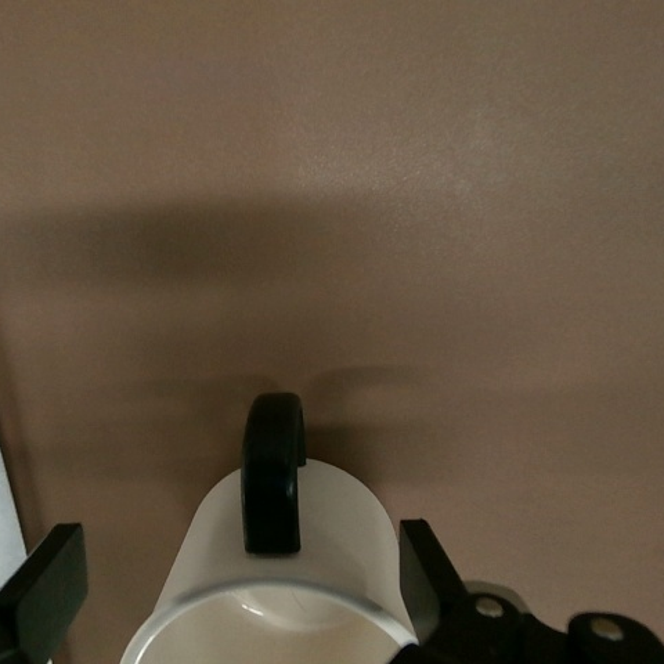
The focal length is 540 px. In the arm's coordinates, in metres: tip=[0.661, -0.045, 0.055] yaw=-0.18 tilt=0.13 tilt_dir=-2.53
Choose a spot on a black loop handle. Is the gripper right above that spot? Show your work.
Black loop handle: pixel (275, 473)
Where the gripper would land: (243, 529)
Gap right in the picture ≈ 0.011 m
Gap up in the picture ≈ 0.023 m
Picture right, in the arm's axes = (cos(yaw), sin(yaw)) = (cos(-0.18), sin(-0.18)) = (0.984, -0.179)
Picture up, in the arm's axes = (-sin(yaw), cos(yaw)) = (0.179, 0.984)
Move = gap right * picture right + gap up * picture up = 0.011 * (0.984, -0.179) + 0.023 * (0.179, 0.984) = (0.015, 0.021) m
Target = tip + move = (0.661, -0.045) + (0.015, 0.021) = (0.676, -0.024) m
Length of the move = sqrt(0.015^2 + 0.021^2) = 0.026 m
Lined up (within 0.02 m)? 0.026 >= 0.02, so no
